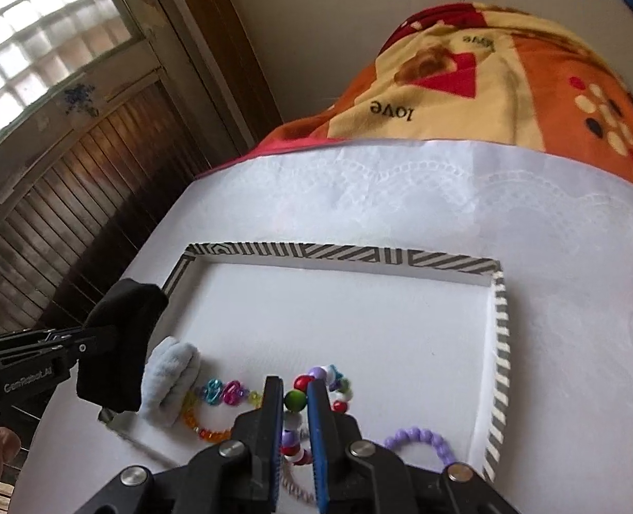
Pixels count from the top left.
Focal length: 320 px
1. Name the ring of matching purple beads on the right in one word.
Bracelet
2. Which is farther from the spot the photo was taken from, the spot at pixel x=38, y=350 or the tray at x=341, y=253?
The tray at x=341, y=253.
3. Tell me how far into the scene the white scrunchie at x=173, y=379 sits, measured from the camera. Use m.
0.243 m.
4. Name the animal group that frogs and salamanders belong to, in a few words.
Amphibians
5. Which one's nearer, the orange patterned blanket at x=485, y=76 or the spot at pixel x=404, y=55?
The orange patterned blanket at x=485, y=76.
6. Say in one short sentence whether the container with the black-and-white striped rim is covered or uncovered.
It is uncovered, with its inside visible.
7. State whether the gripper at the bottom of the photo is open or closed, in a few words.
Partly open
